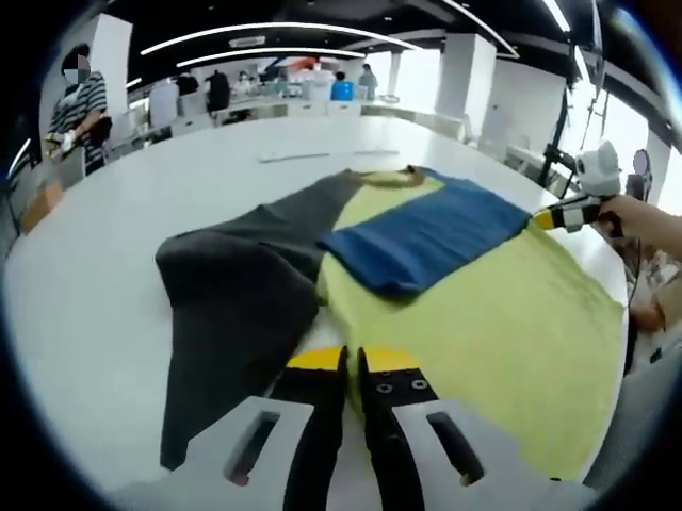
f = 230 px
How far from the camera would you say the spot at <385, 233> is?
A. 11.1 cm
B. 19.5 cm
B
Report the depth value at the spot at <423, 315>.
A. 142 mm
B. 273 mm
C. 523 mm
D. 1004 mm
A
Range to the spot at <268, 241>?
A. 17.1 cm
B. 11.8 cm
A
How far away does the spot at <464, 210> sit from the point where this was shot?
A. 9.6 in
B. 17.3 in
A
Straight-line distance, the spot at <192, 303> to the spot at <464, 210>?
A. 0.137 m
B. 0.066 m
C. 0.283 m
C
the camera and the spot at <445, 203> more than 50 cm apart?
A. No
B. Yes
A
